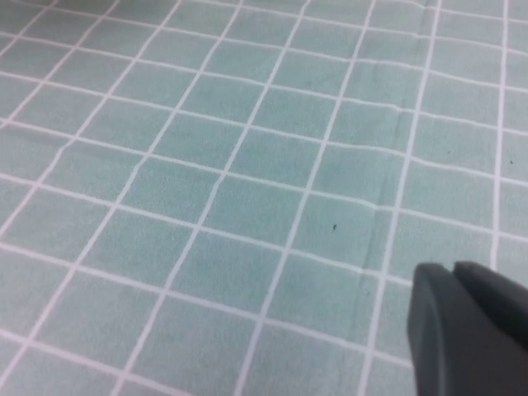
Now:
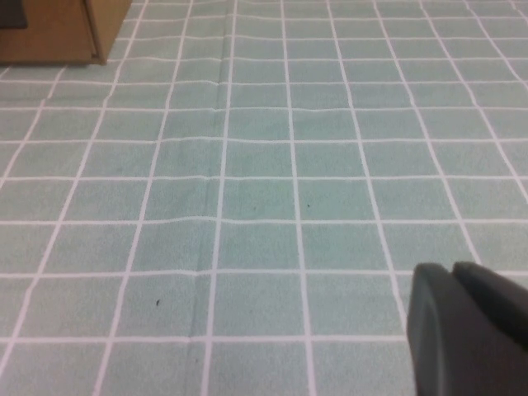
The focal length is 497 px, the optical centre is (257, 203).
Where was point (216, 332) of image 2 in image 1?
[391, 271]
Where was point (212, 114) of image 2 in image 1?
[414, 40]
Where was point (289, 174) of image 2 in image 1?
[494, 123]
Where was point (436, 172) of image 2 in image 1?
out of view
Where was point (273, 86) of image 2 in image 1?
[488, 19]
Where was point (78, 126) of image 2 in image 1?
[273, 31]
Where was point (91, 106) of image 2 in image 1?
[288, 12]
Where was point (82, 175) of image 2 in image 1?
[273, 82]
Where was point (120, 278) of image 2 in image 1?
[301, 193]
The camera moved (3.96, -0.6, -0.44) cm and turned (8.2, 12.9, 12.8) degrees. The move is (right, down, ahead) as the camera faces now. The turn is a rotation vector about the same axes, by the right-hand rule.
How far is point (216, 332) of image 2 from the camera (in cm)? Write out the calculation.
Match in image 1: (391, 271)
Lens distortion: small
Corrected for the turn = (391, 271) rotated by (-8.2, -12.9, -12.8) degrees = (298, 322)
Parallax in x = 298 - 216 = 82 px
Pixels from centre = 298 - 257 = 41 px
Depth = (focal length * move right - pixels from centre * move ahead) / parallax = (497 * 3.96 - 41 * (-0.44)) / 82 = (1968.12 - (-18.04)) / 82 = 1986.16 / 82 = 24.2 cm
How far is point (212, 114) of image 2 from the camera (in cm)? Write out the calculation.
Match in image 1: (414, 40)
Lens distortion: small
Corrected for the turn = (414, 40) rotated by (-8.2, -12.9, -12.8) degrees = (265, 104)
Parallax in x = 265 - 212 = 53 px
Pixels from centre = 265 - 257 = 8 px
Depth = (focal length * move right - pixels from centre * move ahead) / parallax = (497 * 3.96 - 8 * (-0.44)) / 53 = (1968.12 - (-3.52)) / 53 = 1971.64 / 53 = 37.2 cm
